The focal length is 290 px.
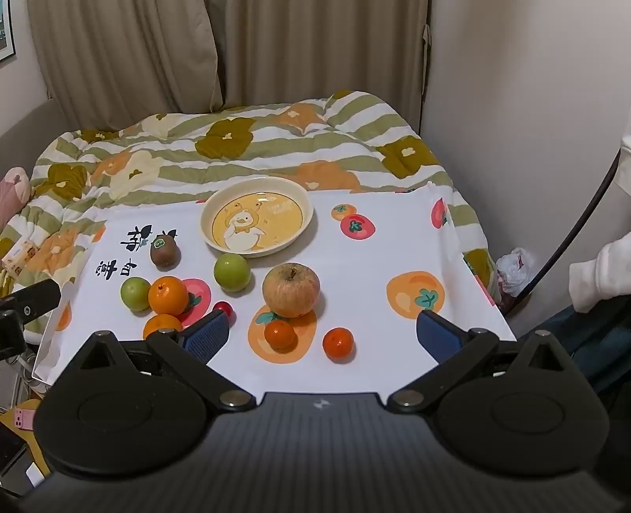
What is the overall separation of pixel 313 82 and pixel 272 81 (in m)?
0.211

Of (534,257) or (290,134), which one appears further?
(290,134)

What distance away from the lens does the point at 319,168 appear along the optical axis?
0.930 m

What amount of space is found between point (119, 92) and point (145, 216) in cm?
129.1

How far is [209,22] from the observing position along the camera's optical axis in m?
0.936

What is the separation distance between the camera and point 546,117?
1.925 ft

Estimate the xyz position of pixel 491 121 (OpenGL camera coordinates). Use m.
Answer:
(0.620, 0.442, -0.865)

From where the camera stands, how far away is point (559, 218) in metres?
0.609

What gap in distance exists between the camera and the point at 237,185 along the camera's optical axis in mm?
549

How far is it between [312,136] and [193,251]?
27.96 inches

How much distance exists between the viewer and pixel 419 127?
1502 mm

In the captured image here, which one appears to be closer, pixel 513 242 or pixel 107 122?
pixel 513 242

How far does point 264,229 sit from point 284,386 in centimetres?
26.9

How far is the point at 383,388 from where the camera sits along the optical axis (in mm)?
318

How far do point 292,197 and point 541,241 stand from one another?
0.737m

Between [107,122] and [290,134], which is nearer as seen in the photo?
[290,134]

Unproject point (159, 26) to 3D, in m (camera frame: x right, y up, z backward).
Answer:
(-0.768, 1.045, -0.956)

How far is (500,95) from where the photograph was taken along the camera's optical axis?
769 millimetres

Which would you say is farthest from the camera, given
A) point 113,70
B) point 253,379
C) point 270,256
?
point 113,70

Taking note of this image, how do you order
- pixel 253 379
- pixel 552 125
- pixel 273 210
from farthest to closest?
1. pixel 552 125
2. pixel 273 210
3. pixel 253 379

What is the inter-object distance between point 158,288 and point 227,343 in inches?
4.85

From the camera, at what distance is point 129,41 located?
0.967 m

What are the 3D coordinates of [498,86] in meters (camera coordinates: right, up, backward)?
(0.618, 0.544, -0.770)
